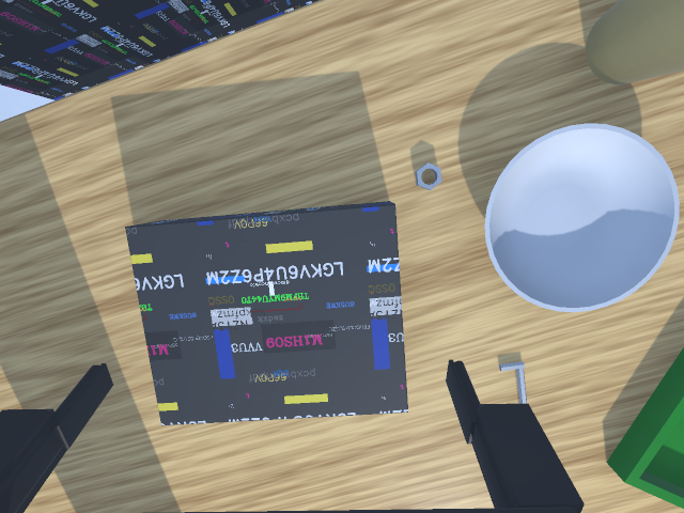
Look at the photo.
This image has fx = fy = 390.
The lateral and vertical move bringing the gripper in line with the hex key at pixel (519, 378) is 154mm right and 123mm down.
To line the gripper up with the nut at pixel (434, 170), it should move 84mm right and 23mm up.
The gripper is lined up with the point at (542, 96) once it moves 156mm right and 68mm up.
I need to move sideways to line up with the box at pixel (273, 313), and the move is 23mm left.
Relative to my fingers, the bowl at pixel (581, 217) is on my right.
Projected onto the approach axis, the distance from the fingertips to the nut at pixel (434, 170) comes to 167mm.
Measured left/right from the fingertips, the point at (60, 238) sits 190mm left.
